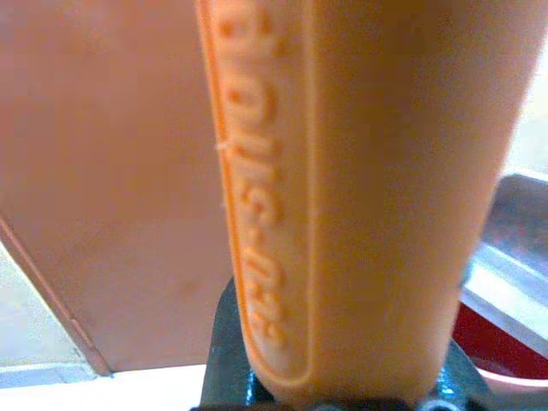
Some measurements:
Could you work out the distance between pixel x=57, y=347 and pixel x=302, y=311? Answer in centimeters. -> Best guess: 112 cm.
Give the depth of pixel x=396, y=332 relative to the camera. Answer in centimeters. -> Roughly 6 cm.
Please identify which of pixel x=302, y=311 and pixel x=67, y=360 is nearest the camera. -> Pixel x=302, y=311 is closer to the camera.
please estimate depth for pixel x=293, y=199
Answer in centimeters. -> Maybe 5 cm.
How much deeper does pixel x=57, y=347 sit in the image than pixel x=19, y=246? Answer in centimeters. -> It's 18 cm deeper.
